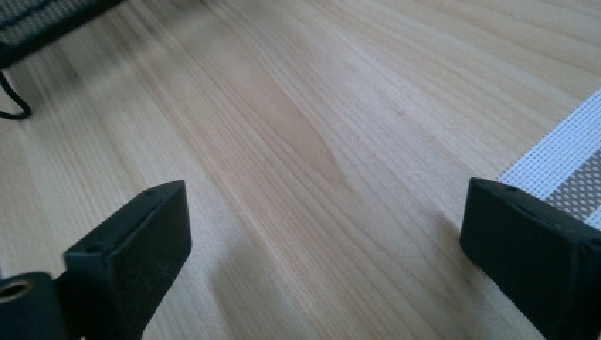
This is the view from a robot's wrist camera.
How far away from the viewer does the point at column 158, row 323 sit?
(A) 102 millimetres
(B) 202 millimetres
(A) 102 millimetres
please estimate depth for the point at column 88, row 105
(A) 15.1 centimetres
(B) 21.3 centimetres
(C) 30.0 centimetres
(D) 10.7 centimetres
(A) 15.1 centimetres
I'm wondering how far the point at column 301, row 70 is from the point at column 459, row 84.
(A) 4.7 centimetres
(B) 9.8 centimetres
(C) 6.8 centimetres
(C) 6.8 centimetres
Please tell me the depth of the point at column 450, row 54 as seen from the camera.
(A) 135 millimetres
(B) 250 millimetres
(A) 135 millimetres
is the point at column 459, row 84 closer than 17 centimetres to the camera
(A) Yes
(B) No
(A) Yes
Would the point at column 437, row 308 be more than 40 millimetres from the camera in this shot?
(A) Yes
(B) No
(A) Yes
